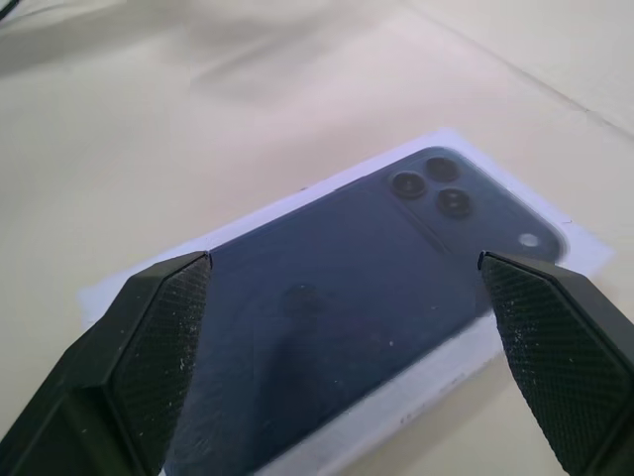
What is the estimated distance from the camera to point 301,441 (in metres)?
0.108

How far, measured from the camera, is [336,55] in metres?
0.270

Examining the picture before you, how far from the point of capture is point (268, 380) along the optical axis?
0.384 ft

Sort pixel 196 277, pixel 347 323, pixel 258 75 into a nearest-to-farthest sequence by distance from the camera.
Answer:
pixel 196 277
pixel 347 323
pixel 258 75

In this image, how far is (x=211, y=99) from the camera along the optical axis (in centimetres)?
24.5

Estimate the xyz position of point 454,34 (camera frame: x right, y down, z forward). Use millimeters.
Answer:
(104, -148, 282)

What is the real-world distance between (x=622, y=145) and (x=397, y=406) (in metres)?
0.195

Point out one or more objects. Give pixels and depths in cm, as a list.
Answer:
- lid (337,317): 12.8 cm

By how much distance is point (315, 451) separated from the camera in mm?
107

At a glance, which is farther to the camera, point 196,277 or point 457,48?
point 457,48

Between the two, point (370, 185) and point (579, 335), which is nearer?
point (579, 335)

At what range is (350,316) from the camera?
0.420ft

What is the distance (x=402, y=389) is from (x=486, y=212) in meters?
0.080

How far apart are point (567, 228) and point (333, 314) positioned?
10.4cm

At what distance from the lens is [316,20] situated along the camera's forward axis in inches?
11.71

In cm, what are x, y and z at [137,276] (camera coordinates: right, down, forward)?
(-3.4, 0.7, 7.5)

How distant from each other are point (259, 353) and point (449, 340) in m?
0.060

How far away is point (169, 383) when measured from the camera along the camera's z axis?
0.241 feet
